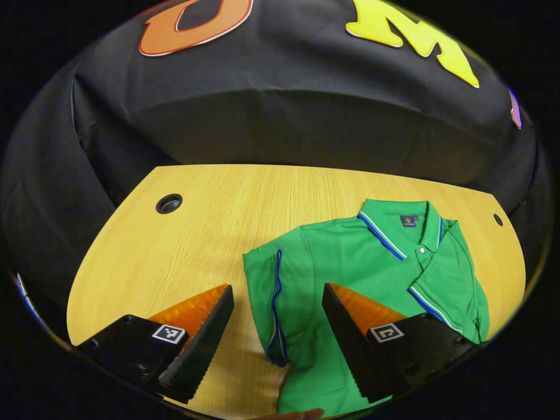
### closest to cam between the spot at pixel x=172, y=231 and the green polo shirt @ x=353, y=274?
The green polo shirt @ x=353, y=274 is closest.

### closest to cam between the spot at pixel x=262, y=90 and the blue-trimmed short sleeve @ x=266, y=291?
The blue-trimmed short sleeve @ x=266, y=291 is closest.

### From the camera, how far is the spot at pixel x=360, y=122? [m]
Somewhere near 0.281 m.

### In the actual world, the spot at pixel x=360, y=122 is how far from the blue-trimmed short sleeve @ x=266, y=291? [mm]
Estimated: 337 mm.

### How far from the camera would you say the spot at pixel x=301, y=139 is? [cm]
32.7 cm from the camera.

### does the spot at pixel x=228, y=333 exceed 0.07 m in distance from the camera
Yes.

